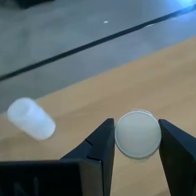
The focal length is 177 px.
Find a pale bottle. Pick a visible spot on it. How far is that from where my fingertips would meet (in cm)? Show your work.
Where the fingertips would meet: pixel (137, 130), depth ≈ 11.0 cm
Pale bottle: pixel (137, 134), depth ≈ 9.7 cm
Forward = object depth - fingertip depth = 9.7 - 11.0 = -1.3 cm
Right of the fingertips ≈ -0.1 cm
Down from the fingertips ≈ 0.0 cm
Total distance = √(forward² + right² + down²) = √((-1.3)² + (-0.1)² + 0.0²) = 1.3 cm
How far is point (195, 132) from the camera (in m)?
0.231
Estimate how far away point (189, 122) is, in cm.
23.9
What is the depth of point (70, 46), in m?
1.841
